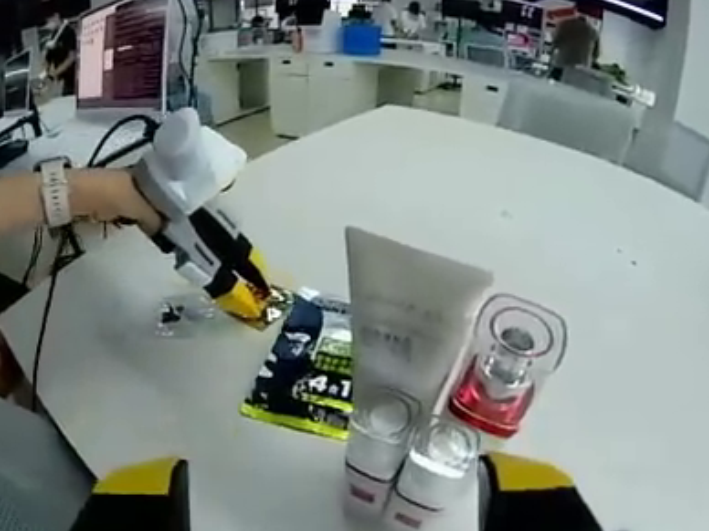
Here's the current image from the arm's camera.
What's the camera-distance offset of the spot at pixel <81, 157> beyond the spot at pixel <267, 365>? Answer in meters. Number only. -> 0.120
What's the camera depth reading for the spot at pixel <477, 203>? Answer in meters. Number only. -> 0.591
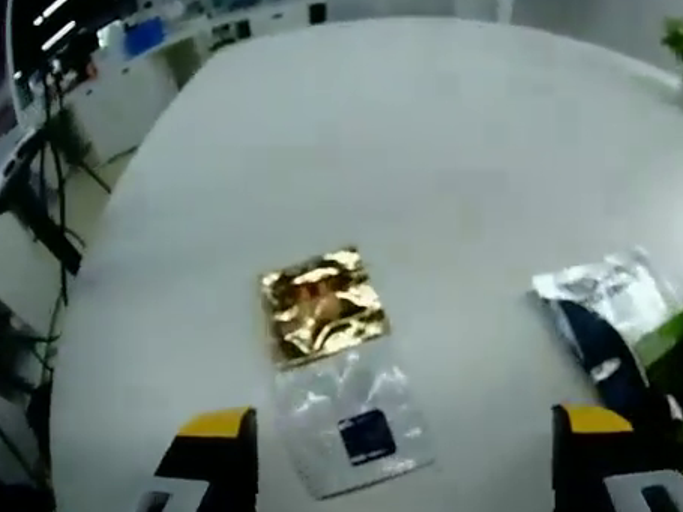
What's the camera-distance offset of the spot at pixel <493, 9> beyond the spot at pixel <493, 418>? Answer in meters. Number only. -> 1.177
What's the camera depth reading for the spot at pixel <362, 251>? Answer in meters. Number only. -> 0.193
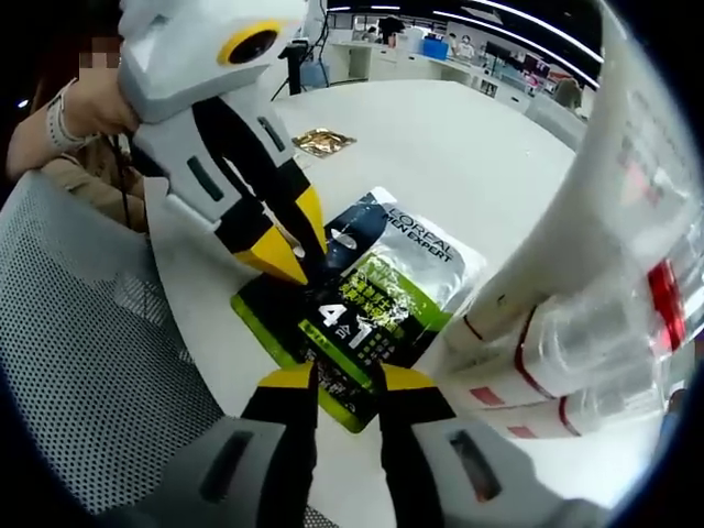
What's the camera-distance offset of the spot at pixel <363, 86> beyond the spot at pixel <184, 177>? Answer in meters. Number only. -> 0.371
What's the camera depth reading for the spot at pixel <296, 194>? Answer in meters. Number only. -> 0.133
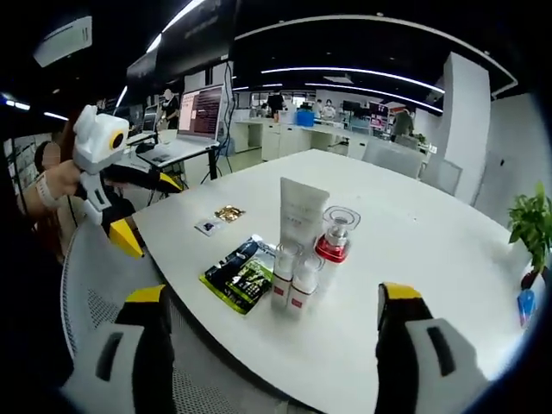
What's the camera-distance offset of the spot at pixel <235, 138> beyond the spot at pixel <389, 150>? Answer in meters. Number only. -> 2.507
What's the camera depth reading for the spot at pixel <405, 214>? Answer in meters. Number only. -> 0.501
